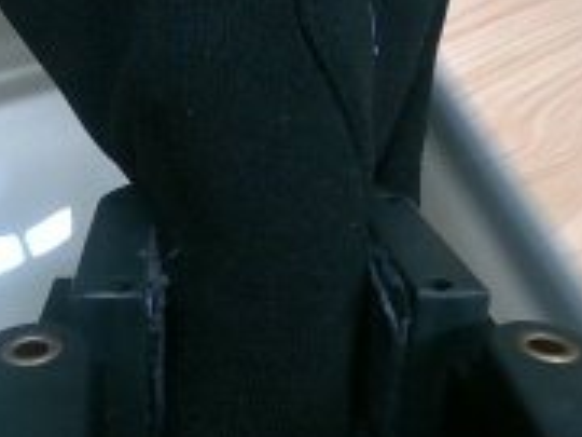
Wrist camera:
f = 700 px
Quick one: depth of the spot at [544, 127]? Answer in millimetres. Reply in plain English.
The camera is 302 millimetres from the spot at [544, 127].
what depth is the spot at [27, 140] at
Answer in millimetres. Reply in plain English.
224 millimetres, roughly.
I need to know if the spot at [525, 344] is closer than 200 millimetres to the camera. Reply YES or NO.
YES.
